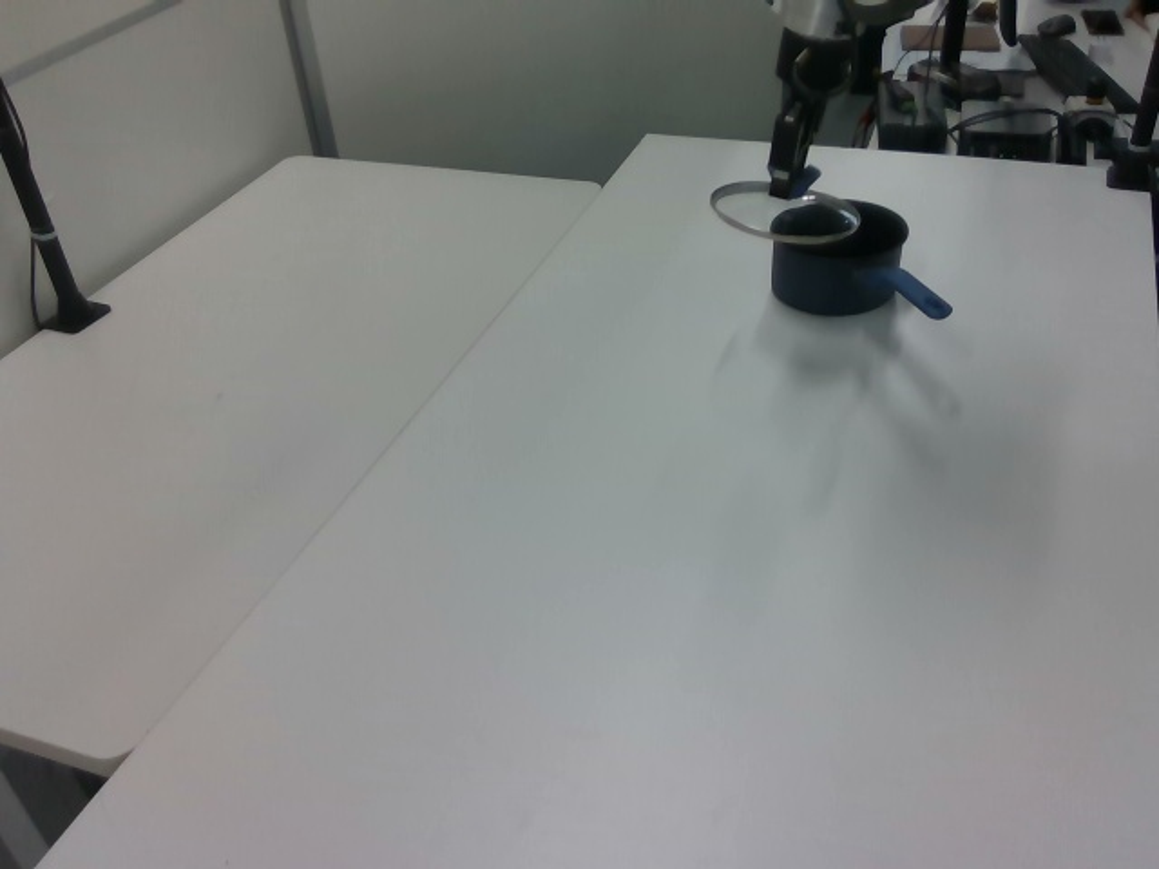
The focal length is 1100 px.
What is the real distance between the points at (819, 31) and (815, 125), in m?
0.134
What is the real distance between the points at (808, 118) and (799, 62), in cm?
6.5
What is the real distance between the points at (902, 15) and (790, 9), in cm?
16.6
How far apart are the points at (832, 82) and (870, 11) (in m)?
0.166
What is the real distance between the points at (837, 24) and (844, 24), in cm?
0.8
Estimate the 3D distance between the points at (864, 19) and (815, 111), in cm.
18.2
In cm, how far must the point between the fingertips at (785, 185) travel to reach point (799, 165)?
3.2
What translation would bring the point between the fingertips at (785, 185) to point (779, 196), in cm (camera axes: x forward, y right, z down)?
-2.6, -1.1, 1.8
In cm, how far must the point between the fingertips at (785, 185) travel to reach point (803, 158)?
3.8
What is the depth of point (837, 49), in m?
1.121
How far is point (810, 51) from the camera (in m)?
1.141
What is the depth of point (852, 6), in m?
0.981
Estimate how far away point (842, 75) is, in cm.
114.2
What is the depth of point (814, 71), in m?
1.129
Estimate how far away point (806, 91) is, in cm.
114.2
